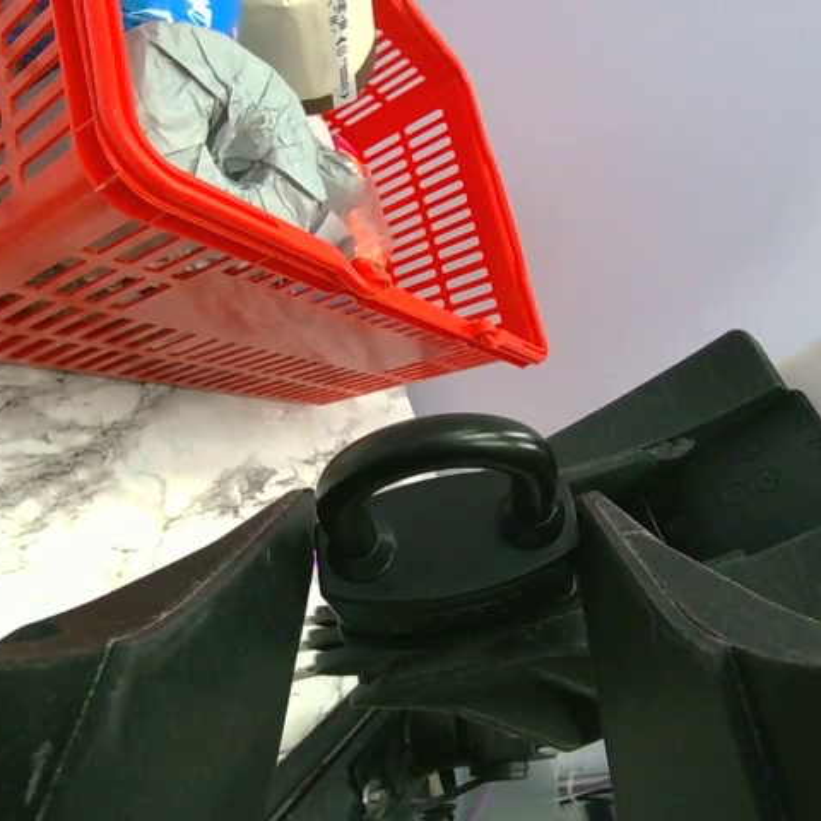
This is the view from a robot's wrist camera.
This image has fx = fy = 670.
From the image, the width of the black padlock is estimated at 2.0 inches.
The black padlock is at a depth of 5.1 inches.
